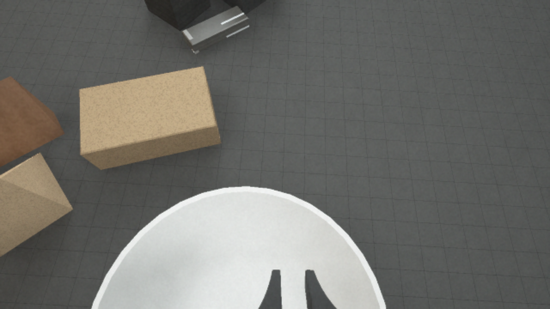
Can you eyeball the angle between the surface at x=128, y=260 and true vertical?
28°
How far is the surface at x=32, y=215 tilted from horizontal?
90°
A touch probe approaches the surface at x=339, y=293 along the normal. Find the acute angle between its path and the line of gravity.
47°
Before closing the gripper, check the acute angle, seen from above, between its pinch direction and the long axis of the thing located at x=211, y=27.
36°
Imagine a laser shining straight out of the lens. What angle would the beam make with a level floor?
66°
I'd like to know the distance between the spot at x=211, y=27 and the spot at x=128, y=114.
11 cm
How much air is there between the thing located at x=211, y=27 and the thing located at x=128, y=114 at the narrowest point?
4 cm
